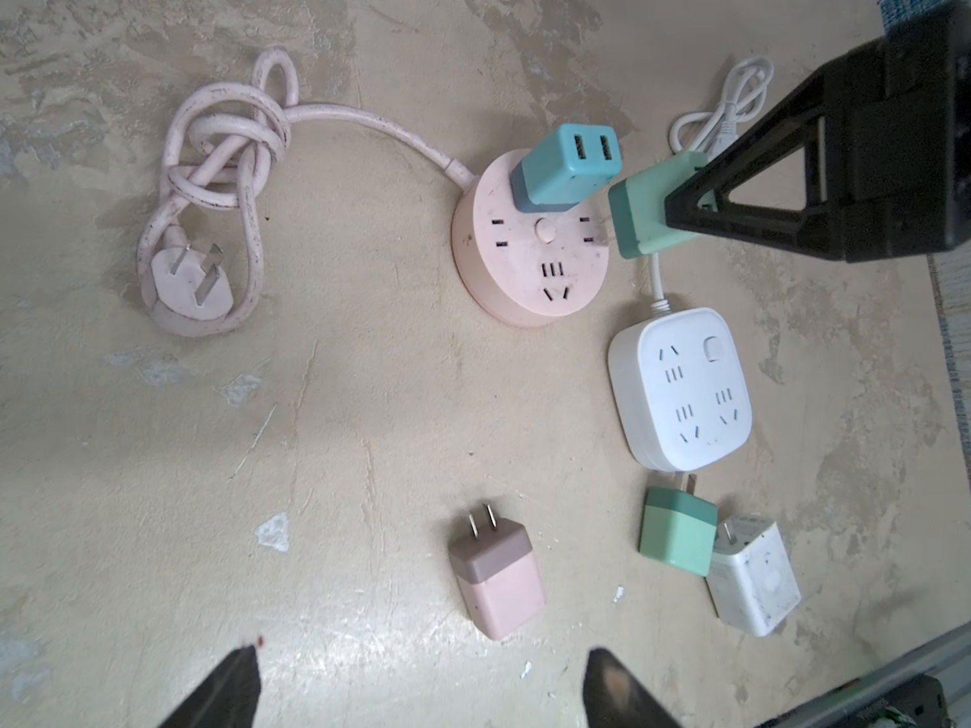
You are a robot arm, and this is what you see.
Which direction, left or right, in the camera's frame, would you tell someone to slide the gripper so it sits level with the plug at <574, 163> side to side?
right
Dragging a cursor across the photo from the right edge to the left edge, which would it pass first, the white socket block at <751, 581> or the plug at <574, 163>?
the white socket block
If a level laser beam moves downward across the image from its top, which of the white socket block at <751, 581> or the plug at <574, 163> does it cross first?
the plug
